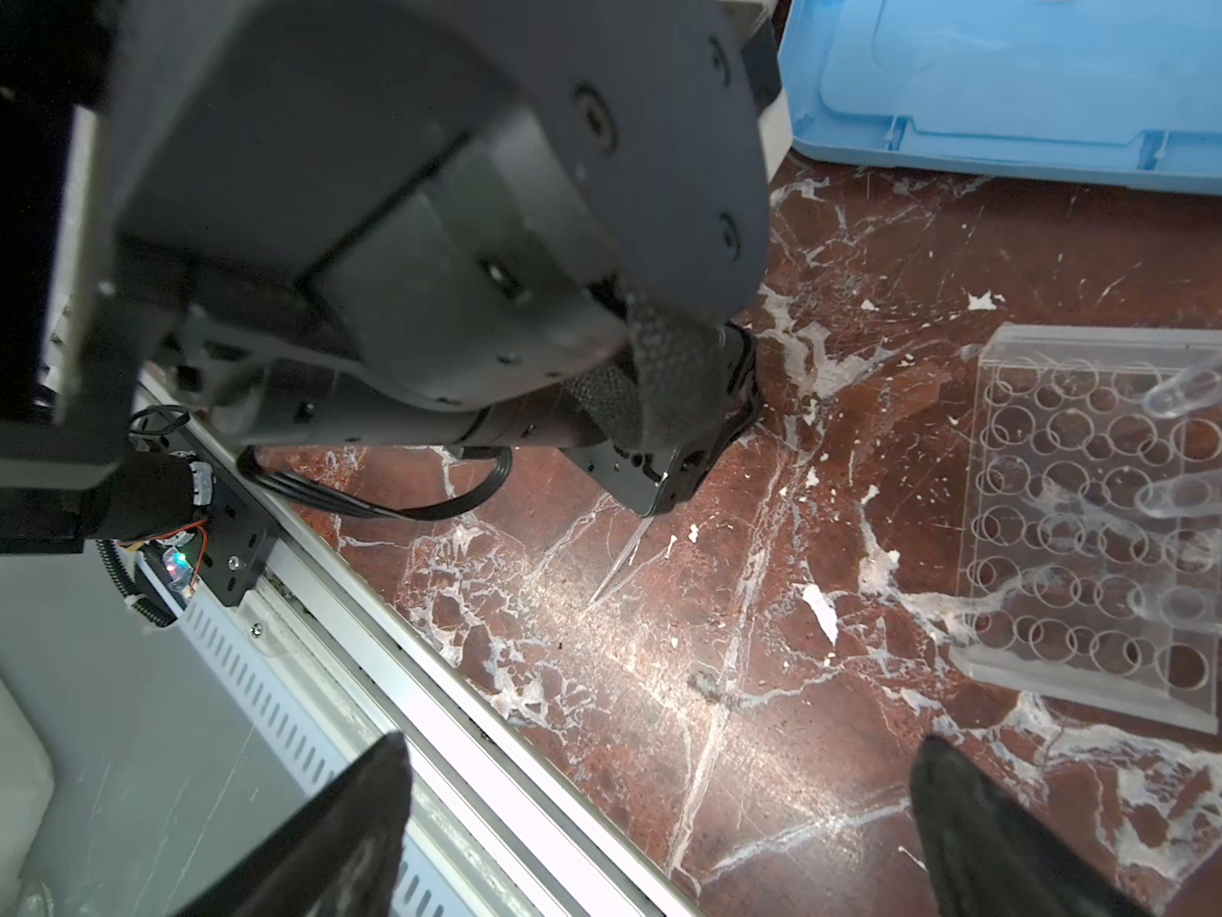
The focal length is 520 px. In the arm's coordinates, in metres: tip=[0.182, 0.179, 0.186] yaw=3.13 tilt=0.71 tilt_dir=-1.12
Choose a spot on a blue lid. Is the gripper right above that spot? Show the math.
Blue lid: at (1204, 97)
Spot straight below the gripper: (777, 624)
Offset right in the picture ≈ 0.191 m
Offset up in the picture ≈ 0.213 m
Picture right, in the arm's axes = (cos(yaw), sin(yaw)) = (cos(3.13), sin(3.13)) = (-1.000, 0.012)
Picture up, in the arm's axes = (-sin(yaw), cos(yaw)) = (-0.012, -1.000)
Move = offset right × picture right + offset up × picture up = 0.191 × (-1.000, 0.012) + 0.213 × (-0.012, -1.000) = (-0.194, -0.211) m
New position = tip + move = (0.182, 0.179) + (-0.194, -0.211) = (-0.012, -0.032) m
Distance to move = √((-0.194)² + (-0.211)²) = 0.287 m
Lined up (within 0.02 m)? 0.287 ≥ 0.02, so no
